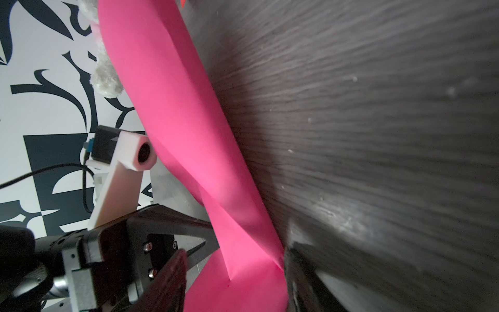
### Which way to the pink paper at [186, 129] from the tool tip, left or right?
Left.

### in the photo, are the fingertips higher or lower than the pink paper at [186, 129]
Lower.

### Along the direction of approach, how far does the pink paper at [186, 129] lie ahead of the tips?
1.3 in.

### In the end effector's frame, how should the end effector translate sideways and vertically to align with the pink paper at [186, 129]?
Left: 1.2 in and up: 2.2 in.

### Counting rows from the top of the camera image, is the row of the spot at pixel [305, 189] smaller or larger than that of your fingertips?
Smaller.

